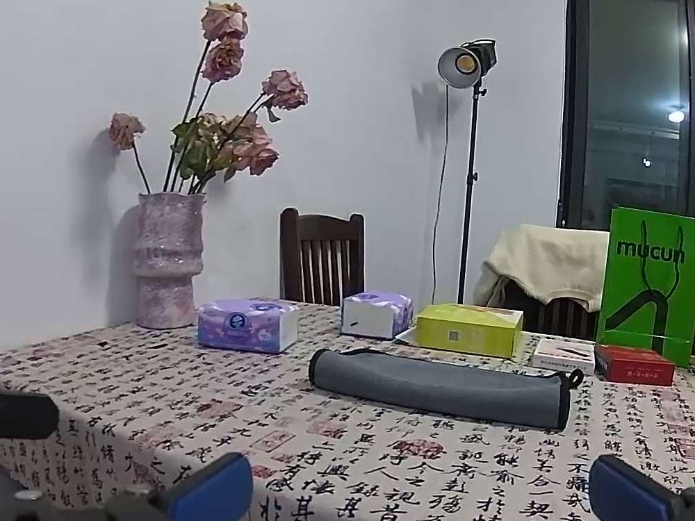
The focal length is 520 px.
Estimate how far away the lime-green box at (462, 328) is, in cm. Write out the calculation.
True size ≈ 16.9 cm
Opposite edges: (415, 323), (519, 335)
Apparent size = √((519 - 415)² + (335 - 323)²) = 105 px
Depth = focal length × true size / apparent size = 520 × 16.9 / 105 = 83.7 cm
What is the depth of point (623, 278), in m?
0.855
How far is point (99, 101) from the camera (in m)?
0.697
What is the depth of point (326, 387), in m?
0.582
